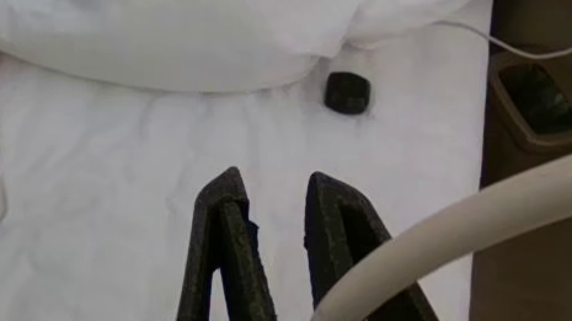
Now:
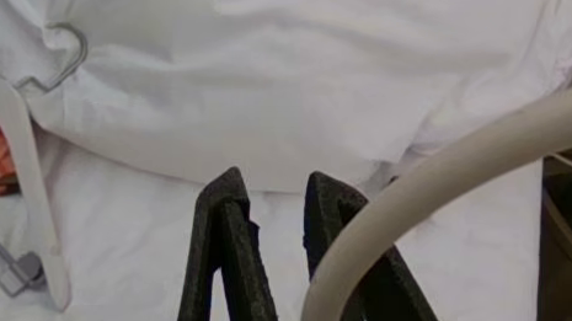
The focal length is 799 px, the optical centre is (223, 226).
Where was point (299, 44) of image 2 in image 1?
out of view
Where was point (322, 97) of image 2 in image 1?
out of view
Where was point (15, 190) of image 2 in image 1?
out of view
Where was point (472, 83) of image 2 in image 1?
out of view
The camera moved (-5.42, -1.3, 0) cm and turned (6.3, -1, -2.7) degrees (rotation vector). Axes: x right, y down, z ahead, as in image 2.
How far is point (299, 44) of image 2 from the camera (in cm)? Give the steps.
In image 1: out of view, so can't triangulate
Depth by eye ≈ 83.3 cm
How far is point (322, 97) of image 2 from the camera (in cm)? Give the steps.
In image 1: out of view, so can't triangulate
Depth by eye ≈ 85.6 cm
